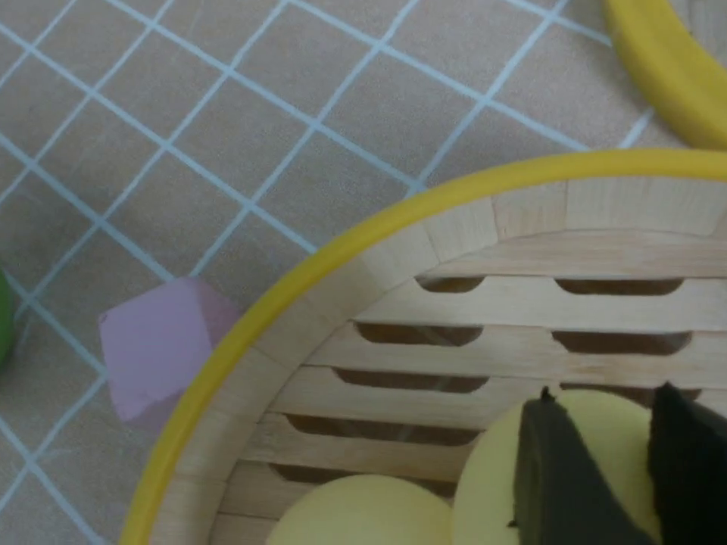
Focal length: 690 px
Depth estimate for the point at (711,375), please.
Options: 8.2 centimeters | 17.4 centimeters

17.4 centimeters

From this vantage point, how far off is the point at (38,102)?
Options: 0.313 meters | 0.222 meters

0.313 meters

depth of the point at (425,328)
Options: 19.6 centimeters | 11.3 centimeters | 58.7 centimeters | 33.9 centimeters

19.6 centimeters

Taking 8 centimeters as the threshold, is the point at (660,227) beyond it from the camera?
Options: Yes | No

Yes

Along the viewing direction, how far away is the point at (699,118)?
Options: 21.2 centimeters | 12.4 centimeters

21.2 centimeters

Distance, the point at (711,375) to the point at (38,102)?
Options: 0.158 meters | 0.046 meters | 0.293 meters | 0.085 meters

0.293 meters

